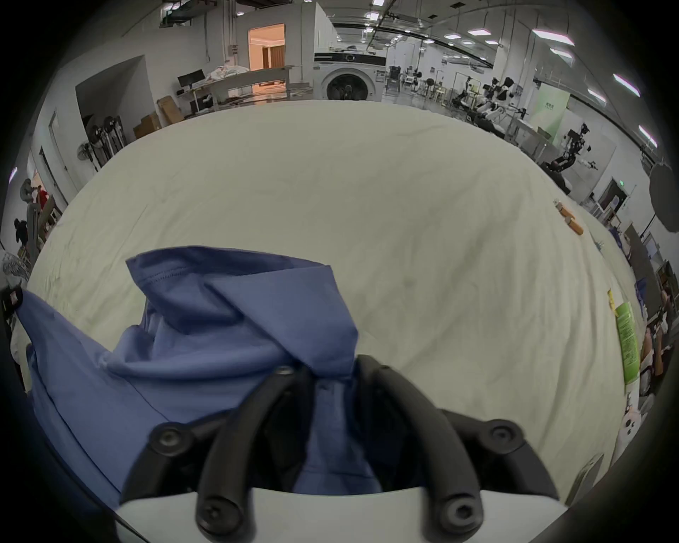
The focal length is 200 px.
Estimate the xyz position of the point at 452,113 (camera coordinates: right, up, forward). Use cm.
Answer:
(315.5, 443.9, 385.2)

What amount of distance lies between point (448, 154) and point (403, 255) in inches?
10.11

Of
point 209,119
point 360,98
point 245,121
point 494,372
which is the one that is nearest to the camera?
point 494,372

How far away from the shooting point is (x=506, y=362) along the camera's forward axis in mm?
100

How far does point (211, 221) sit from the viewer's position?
0.519ft

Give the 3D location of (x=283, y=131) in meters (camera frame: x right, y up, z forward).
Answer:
(-0.098, 0.241, 0.282)

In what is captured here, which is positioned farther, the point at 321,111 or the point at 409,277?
the point at 321,111

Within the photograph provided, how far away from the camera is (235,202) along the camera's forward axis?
0.172 m

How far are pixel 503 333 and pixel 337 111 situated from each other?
51.4cm

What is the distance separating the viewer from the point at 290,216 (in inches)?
6.38

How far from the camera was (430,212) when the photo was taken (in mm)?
174

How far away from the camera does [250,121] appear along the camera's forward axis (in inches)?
13.27

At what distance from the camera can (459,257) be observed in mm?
146

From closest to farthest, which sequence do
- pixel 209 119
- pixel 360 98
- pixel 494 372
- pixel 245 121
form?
pixel 494 372 < pixel 245 121 < pixel 209 119 < pixel 360 98

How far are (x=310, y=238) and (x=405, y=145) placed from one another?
0.244 meters

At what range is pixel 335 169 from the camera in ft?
0.675

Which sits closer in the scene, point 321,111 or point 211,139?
point 211,139

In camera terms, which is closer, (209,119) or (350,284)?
(350,284)

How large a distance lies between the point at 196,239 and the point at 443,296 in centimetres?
20.3

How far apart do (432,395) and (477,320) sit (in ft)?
0.205

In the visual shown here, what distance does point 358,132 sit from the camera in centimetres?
28.2

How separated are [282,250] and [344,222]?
5.5 centimetres

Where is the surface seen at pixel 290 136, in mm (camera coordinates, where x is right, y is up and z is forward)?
(-78, 214, 265)
